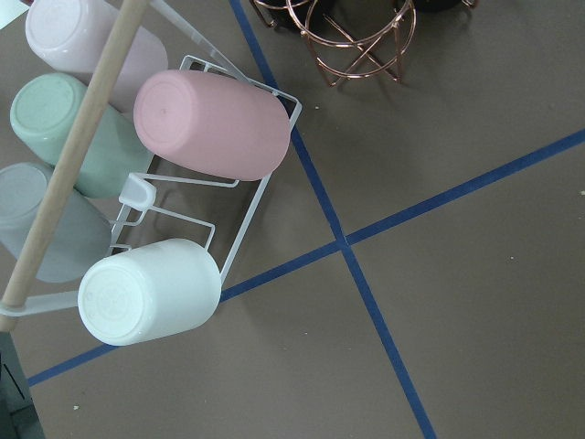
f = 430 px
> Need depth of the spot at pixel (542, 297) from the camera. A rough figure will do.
about 35 cm
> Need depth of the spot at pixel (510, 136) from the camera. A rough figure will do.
about 36 cm
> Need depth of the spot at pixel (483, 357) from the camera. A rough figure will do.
about 36 cm
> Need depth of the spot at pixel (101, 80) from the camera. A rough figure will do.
about 26 cm
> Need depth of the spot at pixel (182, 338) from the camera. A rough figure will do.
about 43 cm
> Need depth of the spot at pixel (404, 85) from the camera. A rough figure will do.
about 38 cm
